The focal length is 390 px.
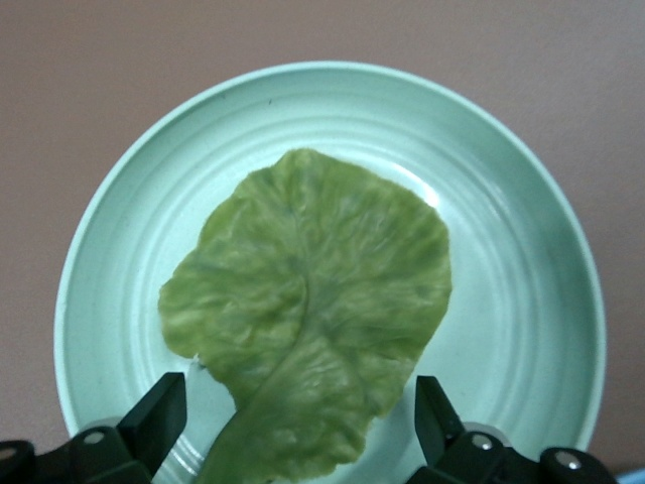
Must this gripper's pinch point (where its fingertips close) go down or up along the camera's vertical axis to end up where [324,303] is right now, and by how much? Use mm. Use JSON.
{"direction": "up", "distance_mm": 40}

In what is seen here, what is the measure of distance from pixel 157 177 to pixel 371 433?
0.14 metres

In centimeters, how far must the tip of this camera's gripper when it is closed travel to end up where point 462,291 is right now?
8.0

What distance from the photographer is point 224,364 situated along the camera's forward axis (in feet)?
0.49

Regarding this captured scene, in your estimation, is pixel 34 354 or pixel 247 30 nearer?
pixel 34 354

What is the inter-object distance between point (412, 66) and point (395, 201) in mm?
79

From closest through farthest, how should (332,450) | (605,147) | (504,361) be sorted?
(332,450), (504,361), (605,147)

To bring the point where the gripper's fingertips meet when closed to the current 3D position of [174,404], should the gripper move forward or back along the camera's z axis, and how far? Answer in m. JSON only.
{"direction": "back", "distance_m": 0.023}

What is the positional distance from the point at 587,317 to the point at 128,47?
0.24 meters

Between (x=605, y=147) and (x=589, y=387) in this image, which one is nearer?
(x=589, y=387)

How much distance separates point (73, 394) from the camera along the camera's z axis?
0.14 metres

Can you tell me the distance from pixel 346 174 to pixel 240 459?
116 millimetres

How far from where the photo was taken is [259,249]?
16.1 centimetres

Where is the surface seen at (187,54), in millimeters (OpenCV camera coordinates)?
(-68, -94, 192)

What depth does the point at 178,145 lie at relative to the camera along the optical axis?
0.17 m

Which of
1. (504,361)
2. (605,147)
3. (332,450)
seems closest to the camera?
(332,450)

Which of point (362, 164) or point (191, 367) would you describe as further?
point (362, 164)

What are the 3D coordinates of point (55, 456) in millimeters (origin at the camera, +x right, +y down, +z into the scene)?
(-73, 57, 105)

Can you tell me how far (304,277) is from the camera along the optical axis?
0.522 ft

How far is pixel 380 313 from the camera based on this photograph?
6.11 inches

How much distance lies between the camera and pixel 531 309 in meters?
0.16

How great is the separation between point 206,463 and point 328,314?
2.71 inches

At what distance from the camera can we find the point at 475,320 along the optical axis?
0.533ft

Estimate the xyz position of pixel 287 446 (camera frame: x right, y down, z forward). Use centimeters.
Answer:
(-1.4, 7.1, 13.8)

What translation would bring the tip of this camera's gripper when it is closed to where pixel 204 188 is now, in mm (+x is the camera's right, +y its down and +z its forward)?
(-42, -87, 4)

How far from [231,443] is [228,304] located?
1.98 inches

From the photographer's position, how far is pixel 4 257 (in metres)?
0.17
